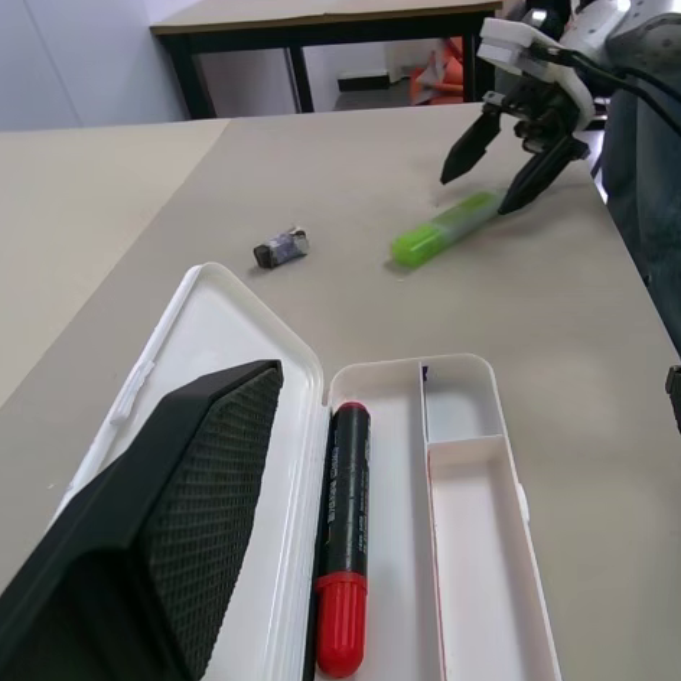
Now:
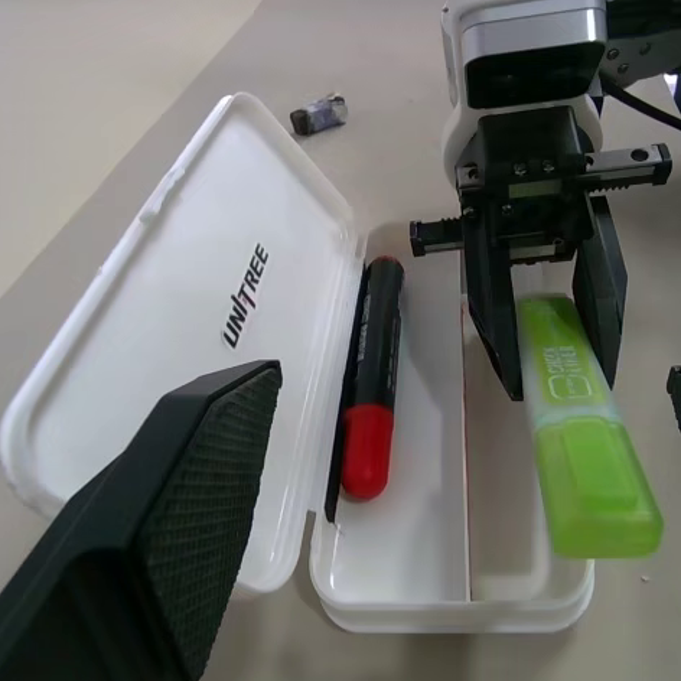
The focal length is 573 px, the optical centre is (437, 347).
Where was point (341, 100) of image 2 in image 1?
[302, 234]
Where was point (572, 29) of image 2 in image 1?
moved
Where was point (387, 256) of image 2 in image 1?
[353, 401]
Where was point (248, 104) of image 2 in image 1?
[216, 272]
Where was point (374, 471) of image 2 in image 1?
[349, 643]
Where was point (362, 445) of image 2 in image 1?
[336, 617]
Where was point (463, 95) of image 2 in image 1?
moved
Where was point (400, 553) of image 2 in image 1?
out of view
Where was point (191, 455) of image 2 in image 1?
on the gripper
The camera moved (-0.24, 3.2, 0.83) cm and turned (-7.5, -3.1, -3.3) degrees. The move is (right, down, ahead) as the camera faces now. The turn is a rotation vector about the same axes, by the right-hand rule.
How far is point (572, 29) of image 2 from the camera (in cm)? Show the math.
Same point in image 1: it moved, so can't triangulate
Estimated depth: about 15.6 cm
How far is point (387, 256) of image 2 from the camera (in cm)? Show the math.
Same point in image 1: (353, 401)
Lens distortion: small
Without the rotation = (353, 401) rotated by (7.5, 3.1, 3.3) degrees = (384, 322)
Disparity in y = 322 - 256 = 66 px
Pixels from centre = 322 - 347 = -25 px
Depth = (focal length * move down - pixels from centre * move ahead) / disparity = (573 * 3.2 - (-25) * 0.83) / 66 = (1833.6 - (-20.75)) / 66 = 1854.35 / 66 = 28.1 cm
